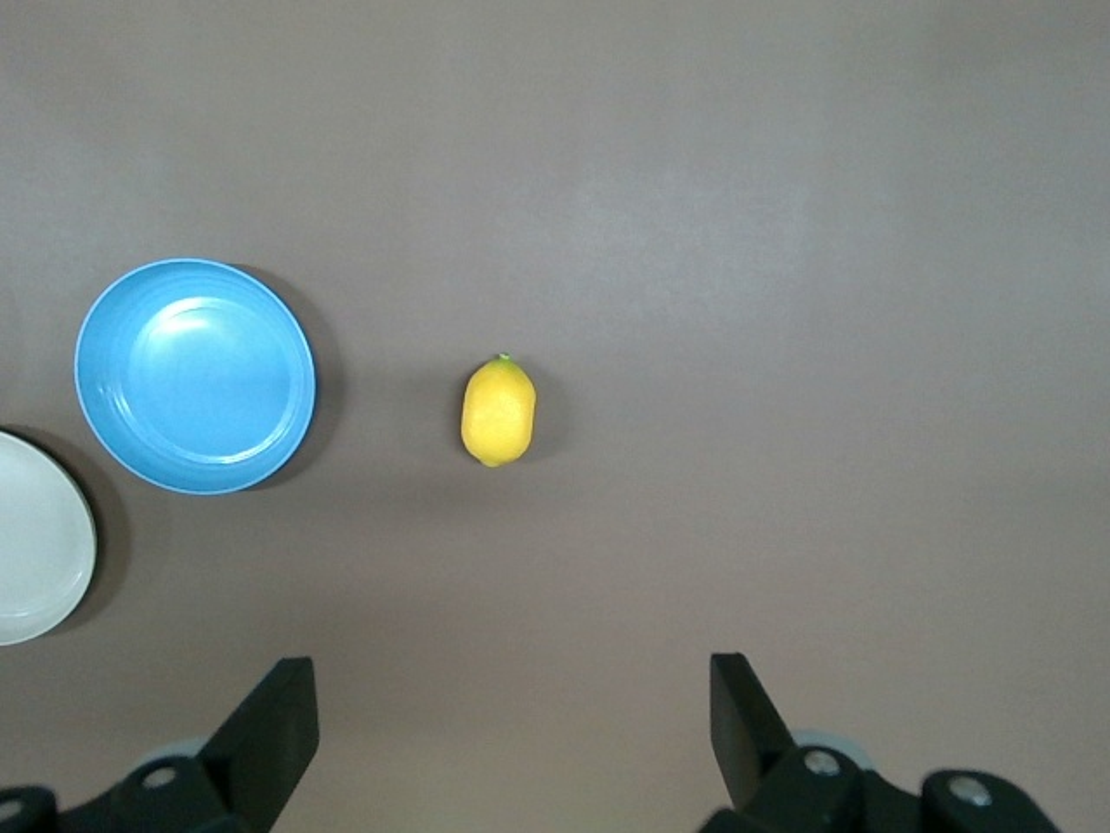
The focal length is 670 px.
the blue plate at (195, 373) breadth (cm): 19.8
